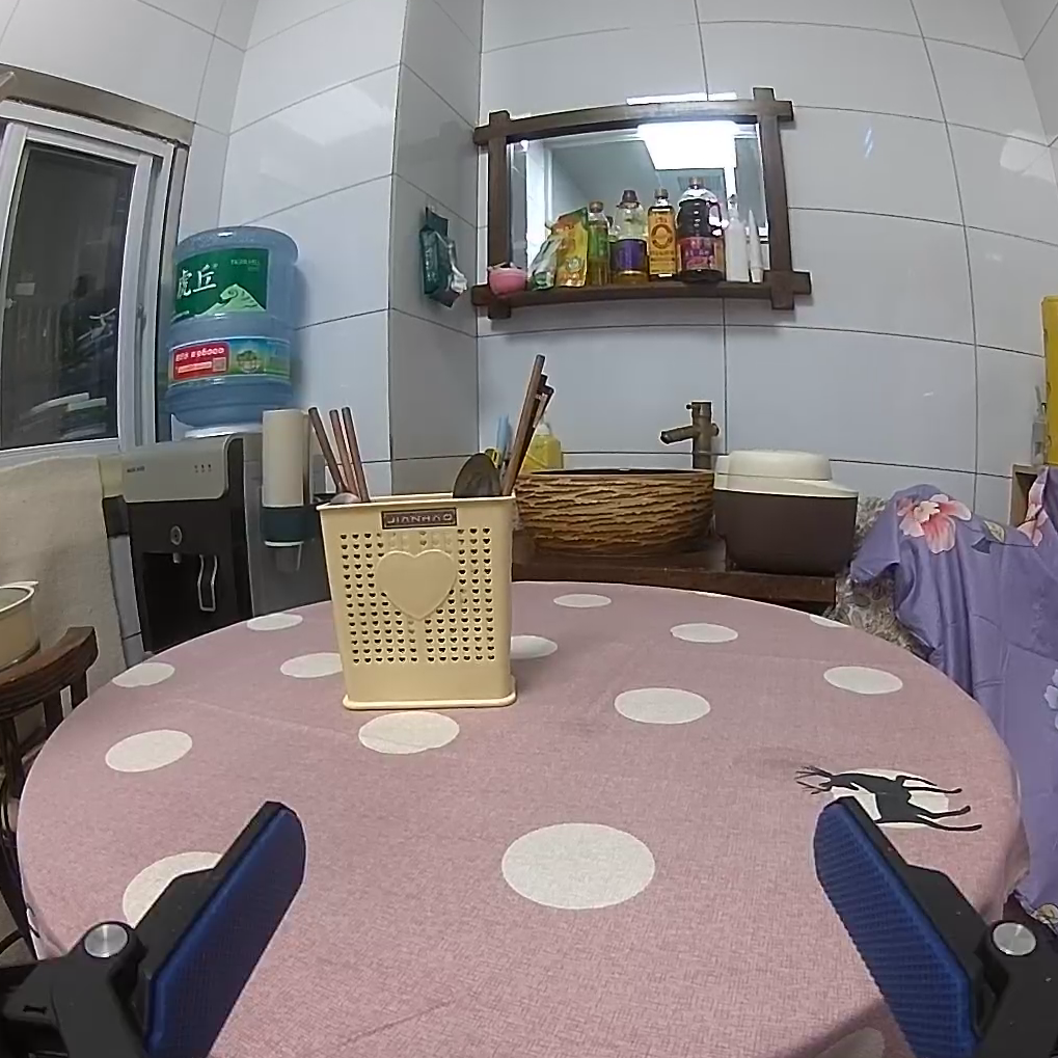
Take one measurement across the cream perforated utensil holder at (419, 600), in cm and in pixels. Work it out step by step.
True size ≈ 13.0 cm
Edge pixels: (334, 604), (509, 599)
Apparent size = sqrt((509 - 334)^2 + (604 - 599)^2) = 175 px
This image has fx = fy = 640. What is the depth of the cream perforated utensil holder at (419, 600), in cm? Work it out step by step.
Distance from the camera = focal length * true size / apparent size = 640 * 13.0 / 175 = 47.5 cm
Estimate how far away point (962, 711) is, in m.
0.430
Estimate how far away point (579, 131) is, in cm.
122.7
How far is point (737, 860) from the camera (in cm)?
28.5
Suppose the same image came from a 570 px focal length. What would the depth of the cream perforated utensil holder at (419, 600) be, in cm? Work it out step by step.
Distance from the camera = focal length * true size / apparent size = 570 * 13.0 / 175 = 42.3 cm
